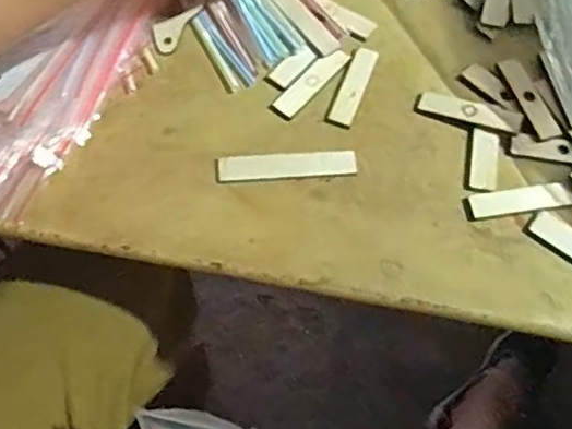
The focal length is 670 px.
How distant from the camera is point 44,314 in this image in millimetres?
421

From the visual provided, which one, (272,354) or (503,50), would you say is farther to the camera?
(272,354)

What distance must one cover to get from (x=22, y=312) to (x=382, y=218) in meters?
0.23

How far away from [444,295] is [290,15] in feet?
0.67

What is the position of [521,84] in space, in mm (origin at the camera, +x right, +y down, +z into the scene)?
(144, -79, 411)

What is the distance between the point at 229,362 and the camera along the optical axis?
110.2 centimetres

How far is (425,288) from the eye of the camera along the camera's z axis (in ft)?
1.18

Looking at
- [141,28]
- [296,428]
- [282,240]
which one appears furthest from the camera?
[296,428]

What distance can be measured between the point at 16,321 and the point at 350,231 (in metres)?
0.22

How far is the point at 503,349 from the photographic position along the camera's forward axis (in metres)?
1.02

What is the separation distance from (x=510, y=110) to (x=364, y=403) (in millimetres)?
736

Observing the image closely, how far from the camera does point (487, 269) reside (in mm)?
366

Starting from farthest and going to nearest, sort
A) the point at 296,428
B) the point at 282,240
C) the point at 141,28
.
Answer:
the point at 296,428, the point at 141,28, the point at 282,240

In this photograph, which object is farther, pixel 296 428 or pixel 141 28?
pixel 296 428

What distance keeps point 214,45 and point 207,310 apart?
75.3cm

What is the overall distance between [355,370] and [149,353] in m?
0.64

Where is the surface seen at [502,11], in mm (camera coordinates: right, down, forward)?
(139, -130, 433)

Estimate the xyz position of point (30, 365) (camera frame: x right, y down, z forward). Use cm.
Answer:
(-15.6, 9.2, 40.7)

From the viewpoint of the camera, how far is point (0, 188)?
37.5 centimetres

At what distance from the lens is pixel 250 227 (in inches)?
14.76

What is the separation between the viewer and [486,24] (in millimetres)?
433

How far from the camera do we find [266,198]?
0.38 m
